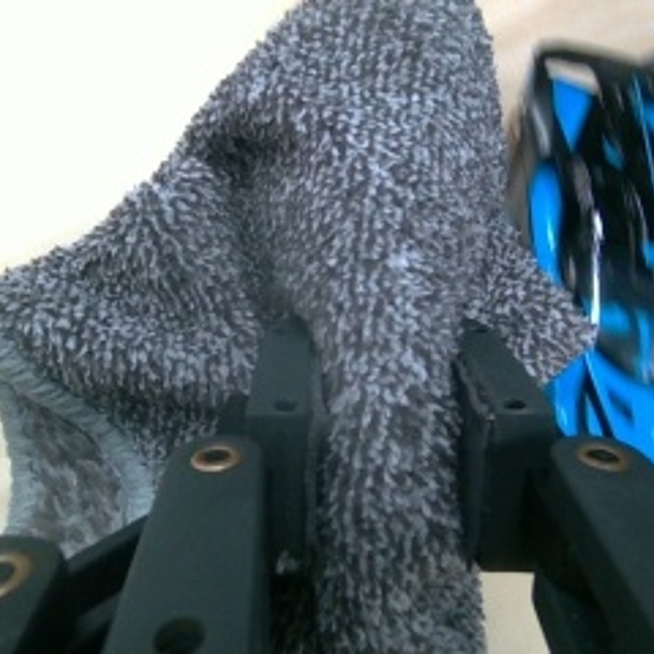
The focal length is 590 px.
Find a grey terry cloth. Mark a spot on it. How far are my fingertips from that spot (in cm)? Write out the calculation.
Where the fingertips would meet: at (369, 366), depth: about 11.4 cm
Grey terry cloth: at (317, 211), depth: about 9.1 cm
Forward = object depth - fingertip depth = 9.1 - 11.4 = -2.3 cm
Right of the fingertips: about -1.0 cm
Down from the fingertips: about -2.5 cm
Total distance = sqrt(forward^2 + right^2 + down^2) = sqrt((-2.3)^2 + (-1.0)^2 + (-2.5)^2) = 3.5 cm
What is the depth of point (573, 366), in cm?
14.9
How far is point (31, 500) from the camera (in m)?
0.106
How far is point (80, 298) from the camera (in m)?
0.102
